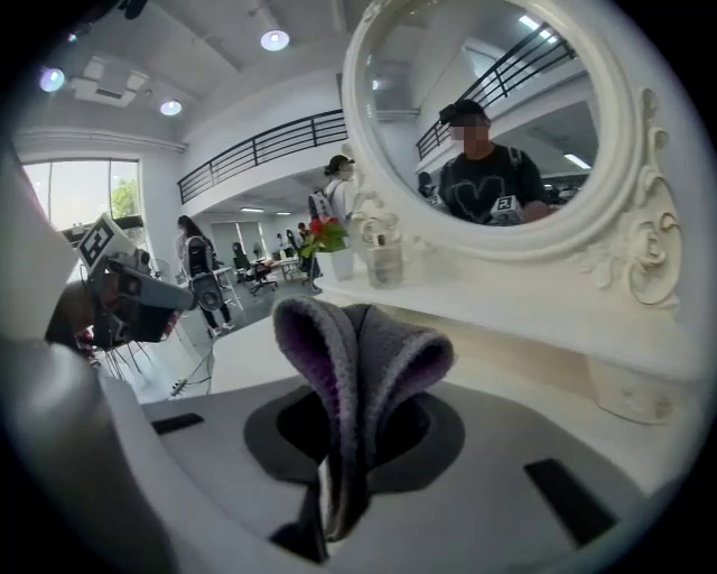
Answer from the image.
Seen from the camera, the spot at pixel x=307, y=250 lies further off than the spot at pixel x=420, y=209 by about 11.5 cm.
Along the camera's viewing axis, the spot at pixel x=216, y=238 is 406.8 cm out.
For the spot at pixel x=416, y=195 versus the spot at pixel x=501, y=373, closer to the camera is the spot at pixel x=501, y=373.
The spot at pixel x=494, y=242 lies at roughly 21.3 cm from the camera.
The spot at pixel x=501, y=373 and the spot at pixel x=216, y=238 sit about 604.4 cm from each other.
